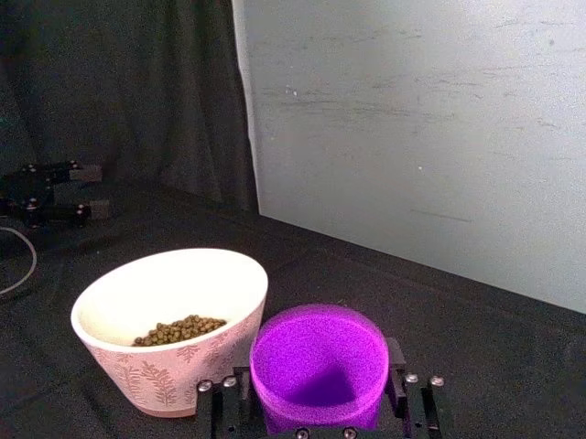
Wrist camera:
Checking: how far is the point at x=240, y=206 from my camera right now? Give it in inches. That's 39.2 inches.
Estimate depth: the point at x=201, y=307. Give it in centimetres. I'd estimate 32.4 centimetres.
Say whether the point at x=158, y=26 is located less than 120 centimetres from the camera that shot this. Yes
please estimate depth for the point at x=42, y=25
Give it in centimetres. It's roughly 69.9 centimetres from the lens.
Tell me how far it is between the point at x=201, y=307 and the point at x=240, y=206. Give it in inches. Estimated: 27.0 inches.
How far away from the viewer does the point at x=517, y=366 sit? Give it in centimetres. Roughly 28.1 centimetres from the viewpoint.
